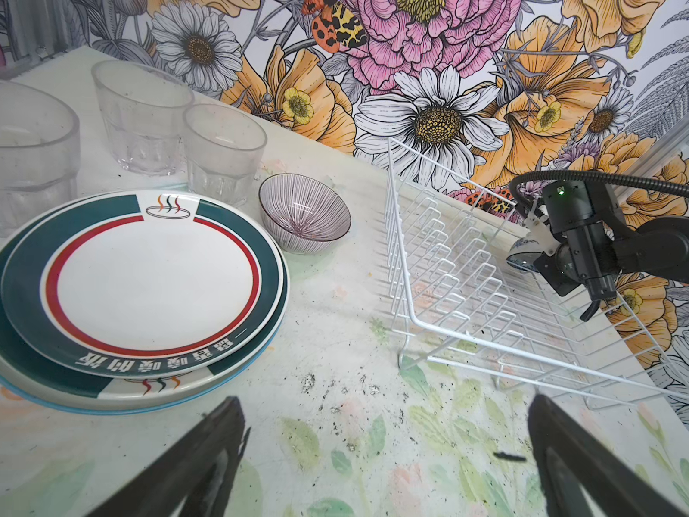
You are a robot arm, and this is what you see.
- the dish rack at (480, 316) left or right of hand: right
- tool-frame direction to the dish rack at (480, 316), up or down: down
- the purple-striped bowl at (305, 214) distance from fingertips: 0.339 meters
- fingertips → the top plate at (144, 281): 0.253 meters
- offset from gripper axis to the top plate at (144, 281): left 0.201 meters / down 0.044 meters
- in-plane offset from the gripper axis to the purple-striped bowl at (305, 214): left 0.109 meters / down 0.051 meters
